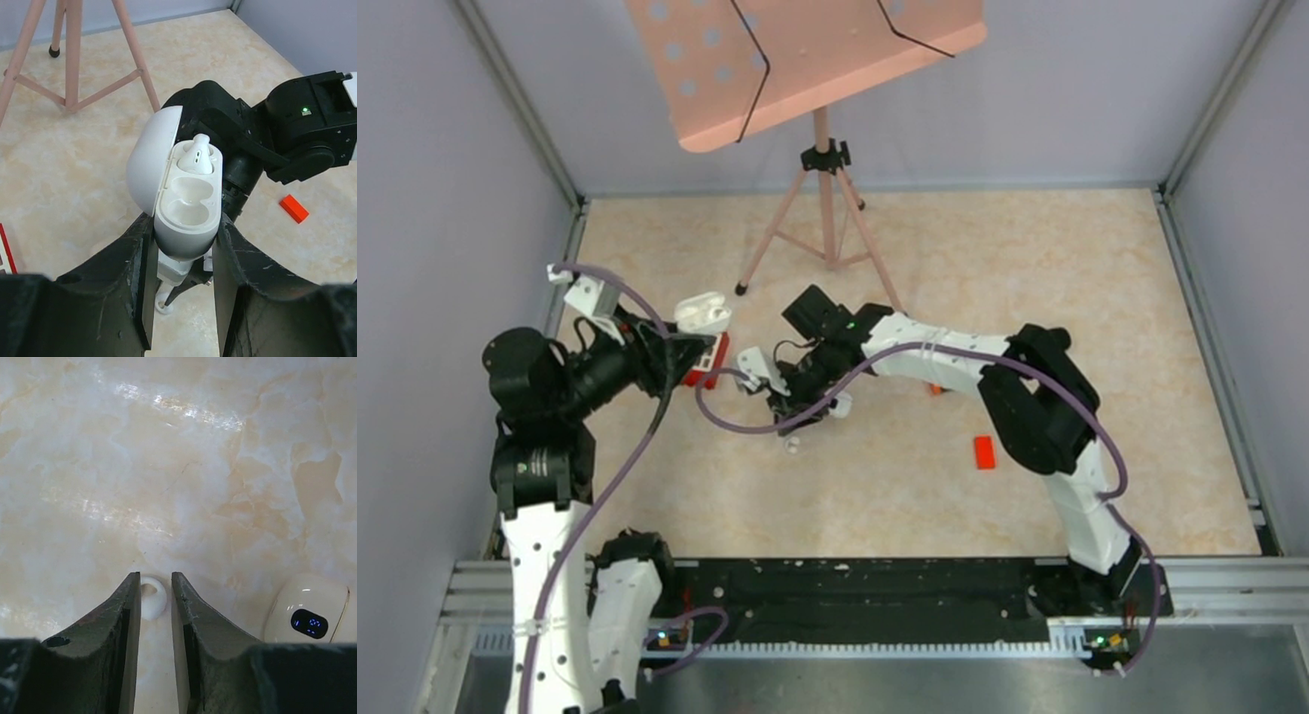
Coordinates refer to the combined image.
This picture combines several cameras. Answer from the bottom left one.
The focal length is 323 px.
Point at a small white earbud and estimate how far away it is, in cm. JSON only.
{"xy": [152, 599], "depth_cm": 19.7}
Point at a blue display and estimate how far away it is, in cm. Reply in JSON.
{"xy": [306, 614], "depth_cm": 16.8}
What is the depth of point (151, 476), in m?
0.202
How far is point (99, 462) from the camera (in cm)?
20.5
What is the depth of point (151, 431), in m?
0.203
